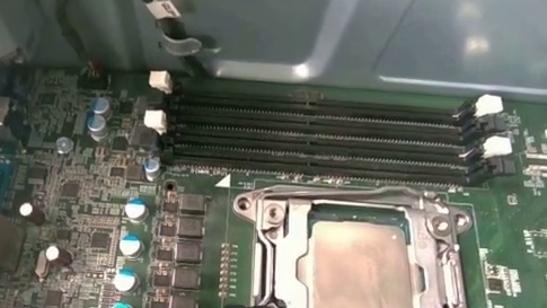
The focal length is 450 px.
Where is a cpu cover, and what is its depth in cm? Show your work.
Location: (446, 267)
Edge pixels: (251, 280), (463, 285)
Size in pixels = √((463 − 251)² + (285 − 280)²) = 212 px
True size ≈ 8.4 cm
Depth = focal length × true size ÷ size in pixels = 450 × 8.4 ÷ 212 = 17.8 cm
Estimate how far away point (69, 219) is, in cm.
18.8
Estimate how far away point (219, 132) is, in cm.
20.4
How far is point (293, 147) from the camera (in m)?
0.202
